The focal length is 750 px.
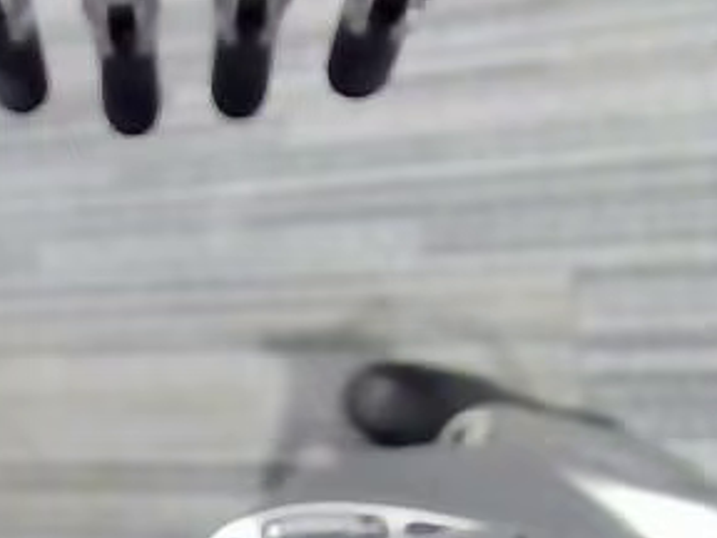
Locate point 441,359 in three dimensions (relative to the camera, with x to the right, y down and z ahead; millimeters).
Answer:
(57, 65, 584)

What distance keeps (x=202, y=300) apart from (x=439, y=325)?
18.2cm

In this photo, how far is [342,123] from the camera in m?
0.60

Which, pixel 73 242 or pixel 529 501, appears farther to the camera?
pixel 73 242

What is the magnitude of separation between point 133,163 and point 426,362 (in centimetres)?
28.3

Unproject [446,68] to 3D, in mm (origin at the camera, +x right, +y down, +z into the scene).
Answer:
(67, -155, 596)

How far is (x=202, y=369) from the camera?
59.7 cm

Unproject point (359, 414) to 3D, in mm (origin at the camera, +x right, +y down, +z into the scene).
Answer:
(-2, 107, 586)

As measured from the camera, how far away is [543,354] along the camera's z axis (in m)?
0.58

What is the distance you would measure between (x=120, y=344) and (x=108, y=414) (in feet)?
0.18

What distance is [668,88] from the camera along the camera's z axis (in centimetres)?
58.5

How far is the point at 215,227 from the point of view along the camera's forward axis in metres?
0.60

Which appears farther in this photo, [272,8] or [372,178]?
[372,178]

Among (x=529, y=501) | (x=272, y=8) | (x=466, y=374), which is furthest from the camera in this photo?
(x=466, y=374)

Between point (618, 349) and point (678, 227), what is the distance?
0.309 feet

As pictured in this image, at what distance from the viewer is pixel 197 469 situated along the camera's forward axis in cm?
59.3

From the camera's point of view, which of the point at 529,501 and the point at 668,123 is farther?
the point at 668,123

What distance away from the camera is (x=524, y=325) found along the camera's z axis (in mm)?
582

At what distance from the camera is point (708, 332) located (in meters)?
0.57

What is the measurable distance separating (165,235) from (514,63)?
0.30 metres

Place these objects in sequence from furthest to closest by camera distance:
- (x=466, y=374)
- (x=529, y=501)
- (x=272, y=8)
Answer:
(x=466, y=374) → (x=529, y=501) → (x=272, y=8)

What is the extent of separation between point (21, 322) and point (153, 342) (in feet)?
0.40

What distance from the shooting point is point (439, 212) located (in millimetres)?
590
